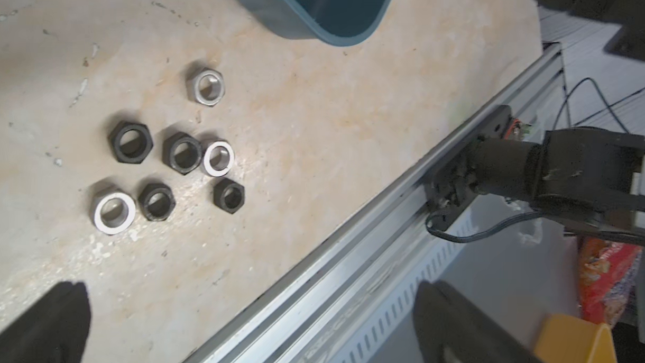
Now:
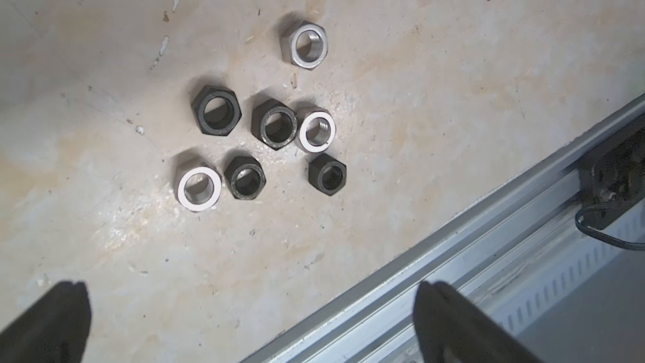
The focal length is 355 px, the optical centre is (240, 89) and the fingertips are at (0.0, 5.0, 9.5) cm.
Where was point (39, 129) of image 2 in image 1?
out of view
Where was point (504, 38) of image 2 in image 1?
[360, 83]
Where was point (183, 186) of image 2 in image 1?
[99, 212]
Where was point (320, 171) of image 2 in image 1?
[222, 192]
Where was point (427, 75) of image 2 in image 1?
[305, 111]
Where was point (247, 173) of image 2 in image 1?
[158, 197]
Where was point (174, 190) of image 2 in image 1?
[90, 217]
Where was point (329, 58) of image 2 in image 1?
[227, 97]
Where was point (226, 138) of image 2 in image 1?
[139, 166]
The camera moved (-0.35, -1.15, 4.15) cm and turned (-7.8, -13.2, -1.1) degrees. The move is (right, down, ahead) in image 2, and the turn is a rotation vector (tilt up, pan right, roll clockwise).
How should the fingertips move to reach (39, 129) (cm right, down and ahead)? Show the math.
Same point in image 1: out of view, so can't triangulate
Depth ≈ 17.0 cm
Right of the camera = (x - centre x) · depth / focal length = (39 - 240) · 17.0 / 355 = -9.6 cm
Down from the camera = (y - centre y) · depth / focal length = (129 - 89) · 17.0 / 355 = 1.9 cm
From the fingertips = (right, down, depth) - fingertips = (-9.6, 1.9, 17.0) - (0.0, 5.0, 9.5) = (-9.6, -3.1, 7.5) cm
Between the fingers? no
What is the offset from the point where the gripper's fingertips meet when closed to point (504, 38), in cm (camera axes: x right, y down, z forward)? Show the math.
Same point in image 1: (360, 83)
Lens distortion: small
Without the rotation = (360, 83) rotated by (7.8, 13.2, 1.1) degrees = (464, 34)
Shift in x = 464 - 504 = -40 px
Pixels from centre = 464 - 240 = 224 px
Depth = (focal length · move right - pixels from centre · move ahead) / shift = (355 · (-0.35) - 224 · 4.15) / (-40) = (-124.25 - 929.6) / (-40) = -1053.85 / (-40) = 26.3 cm
Right of the camera ≈ 19.5 cm
Down from the camera ≈ -3.6 cm
From the fingertips = (right, down, depth) - fingertips = (19.5, -3.6, 26.3) - (0.0, 5.0, 9.5) = (19.5, -8.6, 16.8) cm
Between the fingers? no
